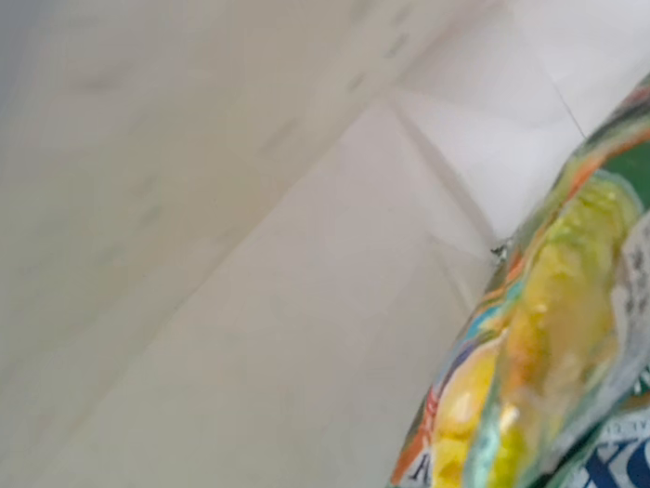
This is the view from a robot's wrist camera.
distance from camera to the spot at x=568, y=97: 242 mm
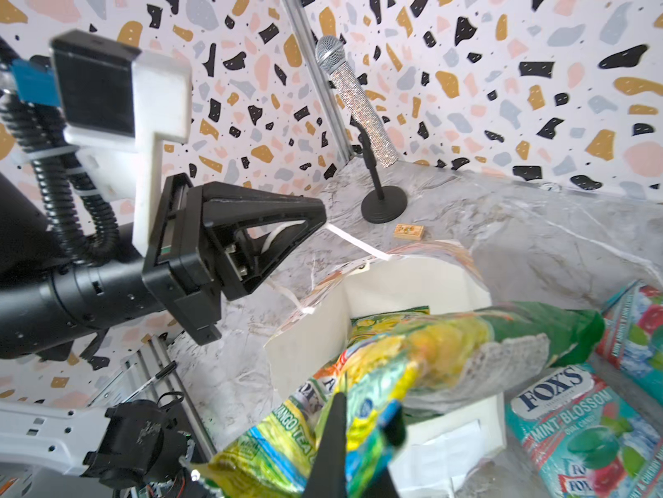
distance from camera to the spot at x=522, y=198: 532 mm
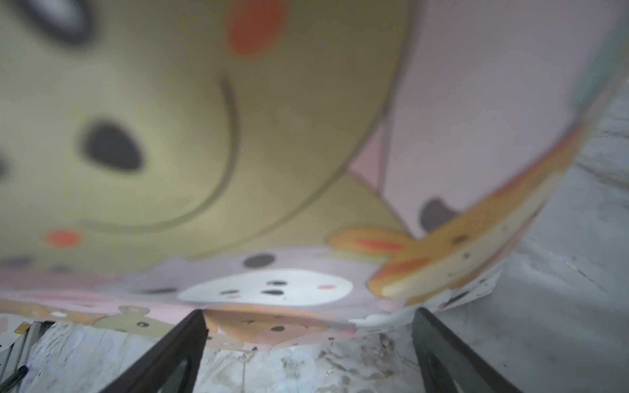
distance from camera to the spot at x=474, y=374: 61 mm
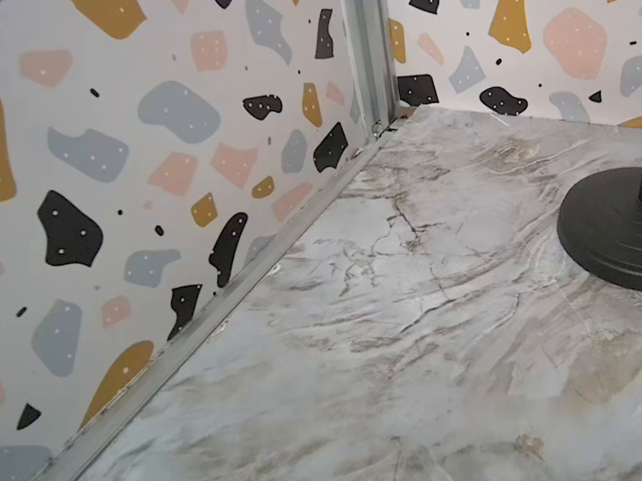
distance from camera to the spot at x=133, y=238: 366 mm
